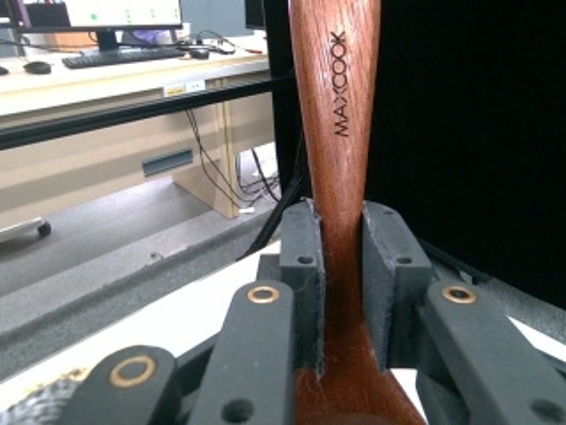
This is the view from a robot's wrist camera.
Input: How far back from the lens is the surface at [522, 131]?
Output: 84 centimeters
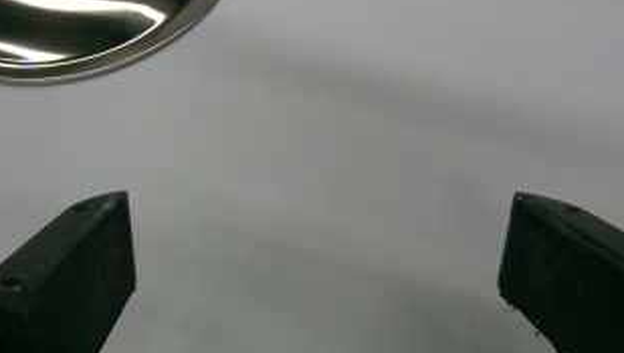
Input: How far back from the lens is the surface at [303, 269]?
Output: 12 centimeters
